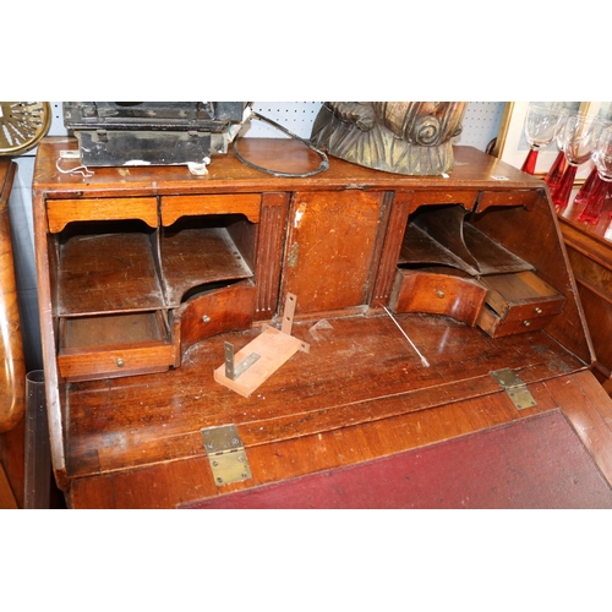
[request] Tell me if the brass hinge plate at column 225, row 454 would slide into a 0.047 m opening without touching the sides. Return a boolean.
[reply] False
[request] Can you tell me which is farther away, the brass hinge plate at column 225, row 454 or the black wire at column 293, row 136?
[reply] The black wire
[request] How much length does the black metal box have? (Unit: meters)
[reply] 0.31 m
